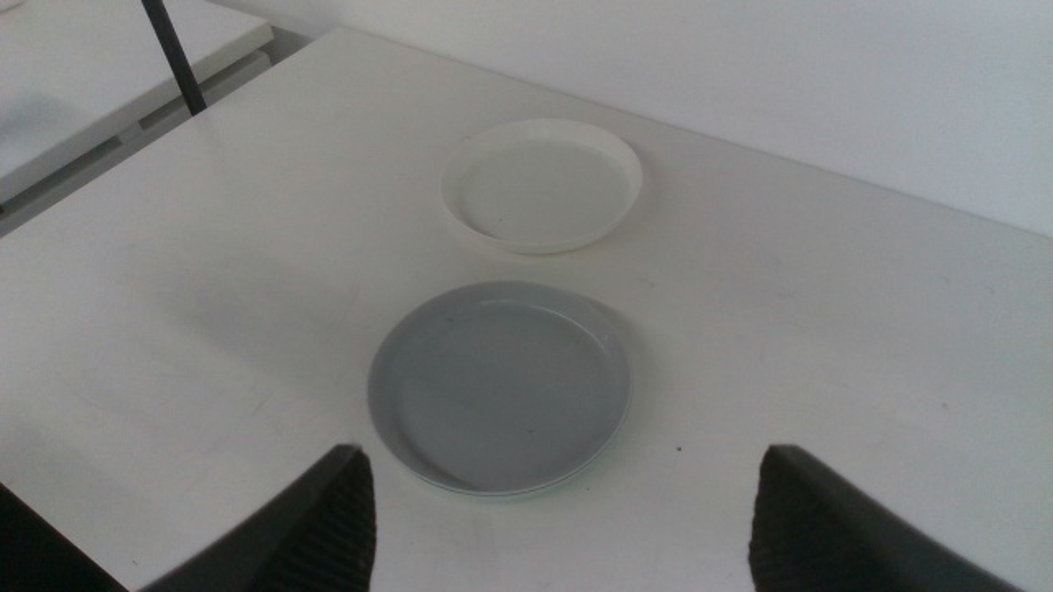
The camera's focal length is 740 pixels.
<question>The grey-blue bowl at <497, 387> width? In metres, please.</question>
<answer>0.185 metres</answer>
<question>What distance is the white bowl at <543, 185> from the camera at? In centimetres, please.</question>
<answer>67.8 centimetres</answer>
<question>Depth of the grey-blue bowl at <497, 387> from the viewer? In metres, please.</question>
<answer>0.537 metres</answer>
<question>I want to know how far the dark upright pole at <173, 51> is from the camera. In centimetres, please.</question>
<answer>75.8 centimetres</answer>
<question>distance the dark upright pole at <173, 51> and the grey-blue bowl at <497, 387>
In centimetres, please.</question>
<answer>51.0 centimetres</answer>
